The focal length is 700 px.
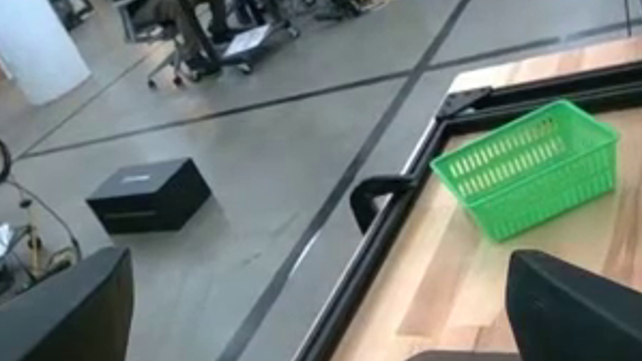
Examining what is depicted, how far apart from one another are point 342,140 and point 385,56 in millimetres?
724

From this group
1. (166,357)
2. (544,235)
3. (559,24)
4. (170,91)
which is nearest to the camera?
(544,235)

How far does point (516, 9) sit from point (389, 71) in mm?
613

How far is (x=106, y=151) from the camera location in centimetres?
407.2

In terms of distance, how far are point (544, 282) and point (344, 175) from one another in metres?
2.579

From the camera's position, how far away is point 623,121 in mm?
718

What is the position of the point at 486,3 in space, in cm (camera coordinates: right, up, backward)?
(77.7, 84.6, -336.8)

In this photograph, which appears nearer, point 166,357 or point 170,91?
point 166,357

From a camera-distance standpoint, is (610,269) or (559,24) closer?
(610,269)

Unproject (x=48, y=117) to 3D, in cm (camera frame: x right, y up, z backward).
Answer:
(-196.9, 45.6, -484.0)

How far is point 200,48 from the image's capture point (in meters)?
4.215

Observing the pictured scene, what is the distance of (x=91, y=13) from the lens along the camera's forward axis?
5.532m

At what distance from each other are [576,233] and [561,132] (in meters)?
0.131

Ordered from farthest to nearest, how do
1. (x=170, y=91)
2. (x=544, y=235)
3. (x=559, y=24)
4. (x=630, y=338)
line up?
(x=170, y=91), (x=559, y=24), (x=544, y=235), (x=630, y=338)

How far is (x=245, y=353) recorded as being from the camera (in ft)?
6.715

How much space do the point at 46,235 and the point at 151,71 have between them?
2.086m

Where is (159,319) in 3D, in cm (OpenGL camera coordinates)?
(-56.9, -48.4, -241.4)

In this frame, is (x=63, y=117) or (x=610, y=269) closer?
(x=610, y=269)

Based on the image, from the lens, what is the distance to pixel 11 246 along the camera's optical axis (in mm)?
3045

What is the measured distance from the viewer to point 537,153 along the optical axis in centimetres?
71.3

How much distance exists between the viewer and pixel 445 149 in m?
0.826

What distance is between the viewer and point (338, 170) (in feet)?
8.891

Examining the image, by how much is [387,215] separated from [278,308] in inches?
57.97
